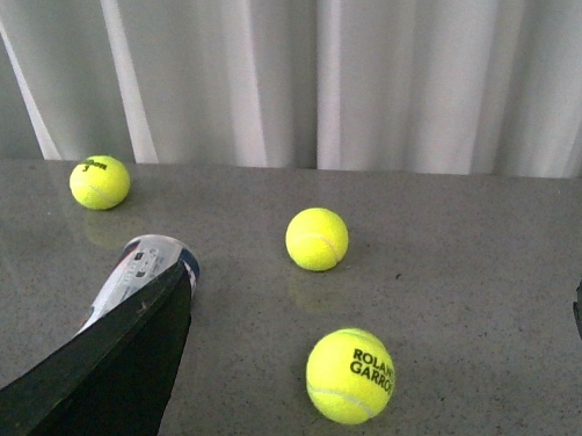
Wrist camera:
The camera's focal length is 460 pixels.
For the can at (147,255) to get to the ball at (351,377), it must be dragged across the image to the right.
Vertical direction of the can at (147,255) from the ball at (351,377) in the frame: up
